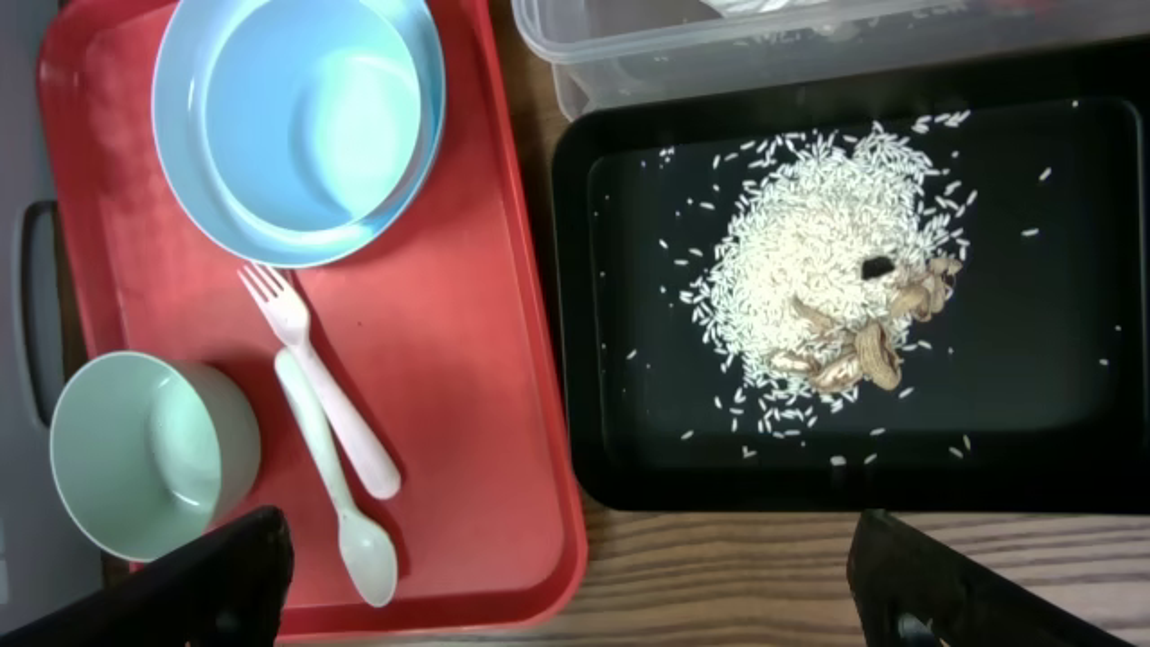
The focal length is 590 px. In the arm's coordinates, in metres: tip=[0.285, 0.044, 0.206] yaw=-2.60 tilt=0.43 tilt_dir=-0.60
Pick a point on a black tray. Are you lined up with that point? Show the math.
Black tray: at (1044, 315)
Where the gripper would land: (647, 376)
Gap right in the image: about 0.179 m
Gap up in the image: about 0.034 m
Image right, in the arm's axes = (cos(yaw), sin(yaw)) = (cos(-2.60), sin(-2.60)) = (-0.857, -0.516)
Image up, in the arm's axes = (-sin(yaw), cos(yaw)) = (0.516, -0.857)
Move = gap right * image right + gap up * image up = 0.179 * (-0.857, -0.516) + 0.034 * (0.516, -0.857) = (-0.136, -0.122) m
New position = tip + move = (0.285, 0.044) + (-0.136, -0.122) = (0.149, -0.078) m
Distance to move = sqrt((-0.136)^2 + (-0.122)^2) = 0.183 m
Lined up (within 0.02 m)? 0.183 >= 0.02, so no
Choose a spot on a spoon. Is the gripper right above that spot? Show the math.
Spoon: at (365, 541)
Where the gripper would land: (647, 376)
Gap right in the image: about -0.159 m
Gap up in the image: about -0.102 m
Image right, in the arm's axes = (cos(yaw), sin(yaw)) = (cos(-2.60), sin(-2.60)) = (-0.857, -0.516)
Image up, in the arm's axes = (-sin(yaw), cos(yaw)) = (0.516, -0.857)
Move = gap right * image right + gap up * image up = -0.159 * (-0.857, -0.516) + (-0.102) * (0.516, -0.857) = (0.084, 0.169) m
New position = tip + move = (0.285, 0.044) + (0.084, 0.169) = (0.369, 0.213) m
Distance to move = sqrt(0.084^2 + 0.169^2) = 0.189 m
Lined up (within 0.02 m)? 0.189 >= 0.02, so no
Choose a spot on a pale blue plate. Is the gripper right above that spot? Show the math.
Pale blue plate: at (300, 87)
Where the gripper would land: (647, 376)
Gap right in the image: about -0.200 m
Gap up in the image: about 0.160 m
Image right, in the arm's axes = (cos(yaw), sin(yaw)) = (cos(-2.60), sin(-2.60)) = (-0.857, -0.516)
Image up, in the arm's axes = (-sin(yaw), cos(yaw)) = (0.516, -0.857)
Move = gap right * image right + gap up * image up = -0.200 * (-0.857, -0.516) + 0.160 * (0.516, -0.857) = (0.254, -0.034) m
New position = tip + move = (0.285, 0.044) + (0.254, -0.034) = (0.539, 0.010) m
Distance to move = sqrt(0.254^2 + (-0.034)^2) = 0.256 m
Lined up (within 0.02 m)? 0.256 >= 0.02, so no
